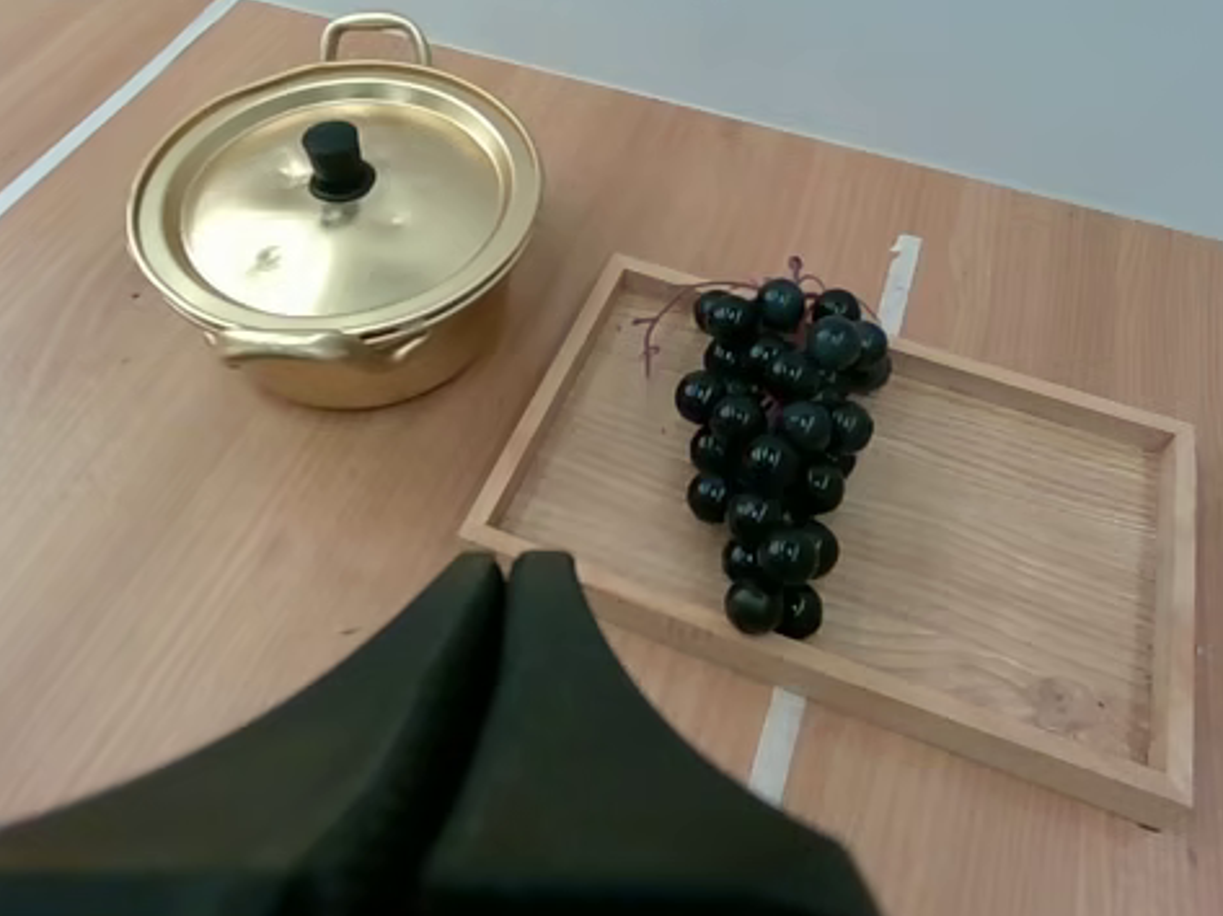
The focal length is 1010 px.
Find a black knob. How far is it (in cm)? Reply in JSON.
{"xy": [334, 164], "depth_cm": 40.4}
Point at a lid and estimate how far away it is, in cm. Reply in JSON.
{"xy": [267, 223], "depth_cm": 40.9}
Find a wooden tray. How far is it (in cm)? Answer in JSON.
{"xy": [1007, 560], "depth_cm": 39.1}
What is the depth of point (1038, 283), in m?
0.500
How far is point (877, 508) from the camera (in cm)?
40.5
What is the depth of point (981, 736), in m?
0.335
